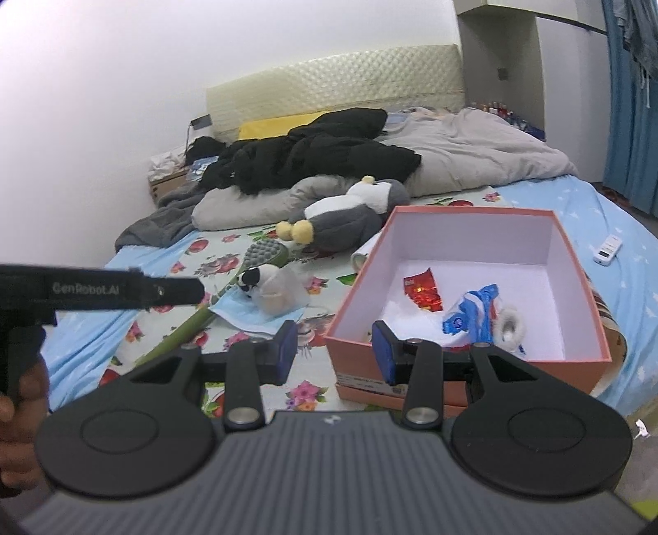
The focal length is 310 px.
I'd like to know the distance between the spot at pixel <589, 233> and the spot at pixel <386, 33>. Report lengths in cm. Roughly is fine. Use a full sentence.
From the spot at pixel <589, 233> to the spot at pixel <386, 33> it is 190cm.
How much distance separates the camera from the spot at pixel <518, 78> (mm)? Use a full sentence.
The range from the camera to the spot at pixel <518, 78> is 1618mm.
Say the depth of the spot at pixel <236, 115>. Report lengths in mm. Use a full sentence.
The spot at pixel <236, 115> appears at a camera distance of 1932mm.
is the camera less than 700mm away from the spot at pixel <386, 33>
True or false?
false
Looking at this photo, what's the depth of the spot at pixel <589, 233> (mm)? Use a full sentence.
Relative to the camera, the spot at pixel <589, 233> sits at a depth of 535mm.
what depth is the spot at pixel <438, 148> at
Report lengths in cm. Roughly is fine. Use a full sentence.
The estimated depth of the spot at pixel <438, 148> from the camera is 90cm.
